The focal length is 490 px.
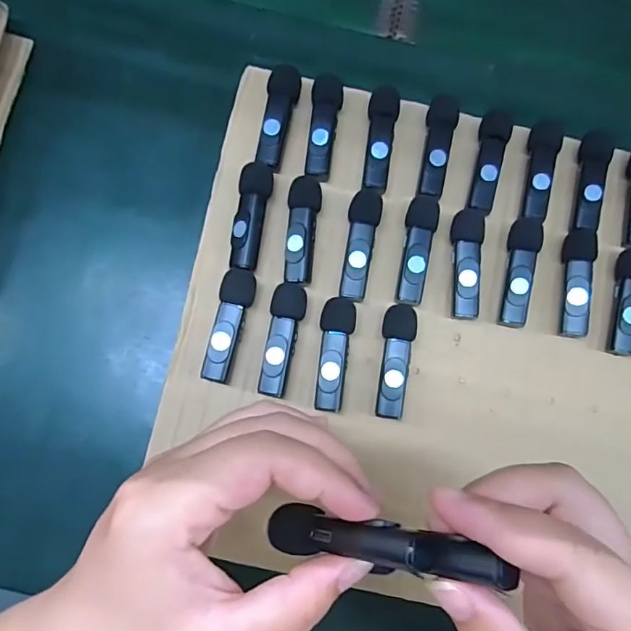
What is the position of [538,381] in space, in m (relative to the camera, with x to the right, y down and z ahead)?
(0.134, 0.040, 0.287)

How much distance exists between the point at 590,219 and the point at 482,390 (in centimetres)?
12.3

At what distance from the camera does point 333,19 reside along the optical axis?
37.5 centimetres

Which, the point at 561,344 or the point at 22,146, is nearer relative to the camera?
the point at 561,344

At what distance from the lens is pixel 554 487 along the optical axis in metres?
0.16

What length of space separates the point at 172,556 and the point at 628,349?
27.0 cm

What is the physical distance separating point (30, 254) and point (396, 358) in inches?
9.59

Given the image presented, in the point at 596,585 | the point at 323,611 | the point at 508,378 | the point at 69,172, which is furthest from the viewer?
the point at 69,172

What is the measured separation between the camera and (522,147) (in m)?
0.31

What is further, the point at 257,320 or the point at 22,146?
the point at 22,146

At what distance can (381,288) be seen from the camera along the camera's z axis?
297mm

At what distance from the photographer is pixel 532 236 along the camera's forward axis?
0.29 metres

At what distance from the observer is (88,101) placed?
0.34m

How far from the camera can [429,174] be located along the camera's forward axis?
30.0 cm

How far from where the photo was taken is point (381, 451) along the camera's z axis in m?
0.28

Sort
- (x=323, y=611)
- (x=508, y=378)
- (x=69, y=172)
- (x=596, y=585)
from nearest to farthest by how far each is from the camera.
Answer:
(x=596, y=585)
(x=323, y=611)
(x=508, y=378)
(x=69, y=172)

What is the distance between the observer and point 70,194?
1.087 ft

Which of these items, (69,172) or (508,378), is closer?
(508,378)

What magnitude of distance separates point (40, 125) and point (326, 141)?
0.624 ft

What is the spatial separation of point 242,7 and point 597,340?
0.33 metres

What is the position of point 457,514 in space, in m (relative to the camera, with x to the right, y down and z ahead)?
(0.043, 0.060, 0.143)

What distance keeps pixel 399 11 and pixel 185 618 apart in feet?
1.33

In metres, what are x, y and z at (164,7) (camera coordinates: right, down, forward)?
(-0.106, -0.216, 0.368)
